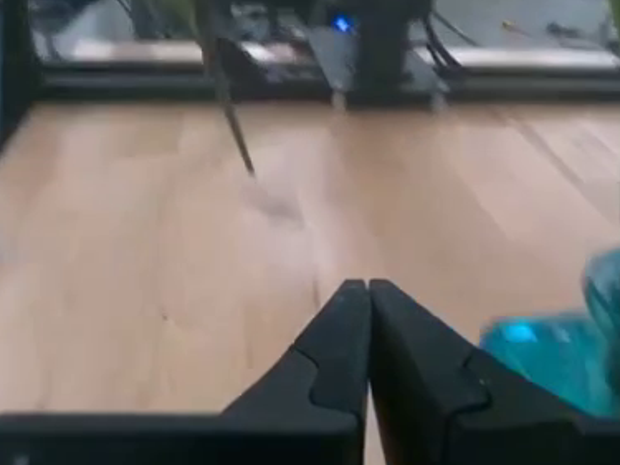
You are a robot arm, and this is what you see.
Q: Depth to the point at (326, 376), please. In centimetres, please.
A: around 6.5 cm
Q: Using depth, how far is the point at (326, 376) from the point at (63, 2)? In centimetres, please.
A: around 234.9 cm
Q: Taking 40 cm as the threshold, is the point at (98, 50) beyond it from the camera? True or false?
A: true
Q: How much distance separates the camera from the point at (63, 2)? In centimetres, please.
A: around 202.2 cm
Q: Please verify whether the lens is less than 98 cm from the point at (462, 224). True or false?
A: true
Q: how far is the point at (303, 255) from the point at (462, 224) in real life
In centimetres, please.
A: around 12.4 cm
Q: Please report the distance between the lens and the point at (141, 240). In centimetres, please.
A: around 35.8 cm
